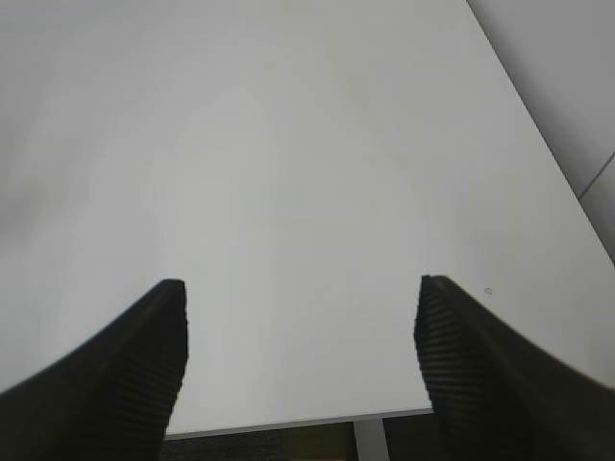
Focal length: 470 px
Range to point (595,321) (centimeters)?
Close to 38 cm.
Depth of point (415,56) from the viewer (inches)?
It's roughly 24 in from the lens.
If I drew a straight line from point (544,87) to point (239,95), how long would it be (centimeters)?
~35 cm
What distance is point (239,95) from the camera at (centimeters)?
Roughly 54 cm.
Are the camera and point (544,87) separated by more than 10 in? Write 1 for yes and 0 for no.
1
